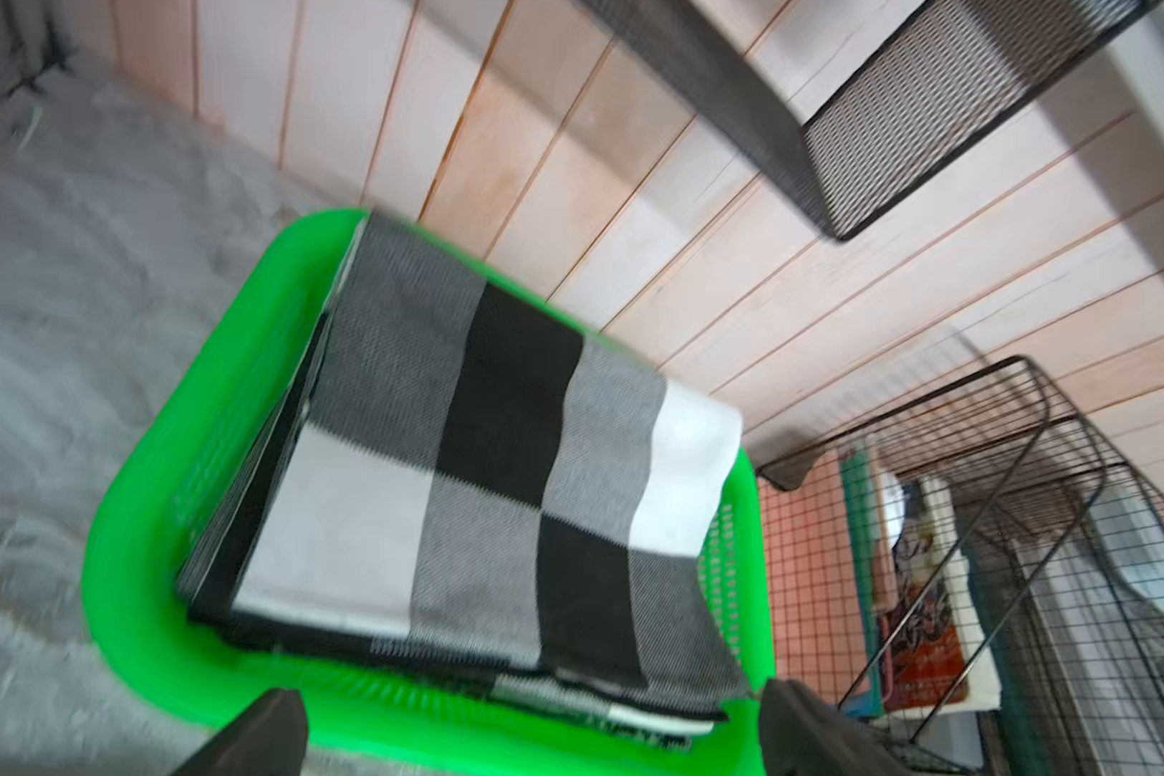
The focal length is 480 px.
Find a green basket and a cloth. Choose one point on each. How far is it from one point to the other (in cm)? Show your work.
Green basket: at (374, 714), depth: about 19.9 cm
Cloth: at (480, 501), depth: about 29.9 cm
Difference across the image: about 7.4 cm
Depth difference = 29.9 - 19.9 = 10.0 cm
Straight-line distance = sqrt(difference across the image^2 + depth difference^2) = sqrt(7.4^2 + 10.0^2) = 12.4 cm
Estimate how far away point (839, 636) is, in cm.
39.7
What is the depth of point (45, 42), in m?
0.347
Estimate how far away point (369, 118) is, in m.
0.371
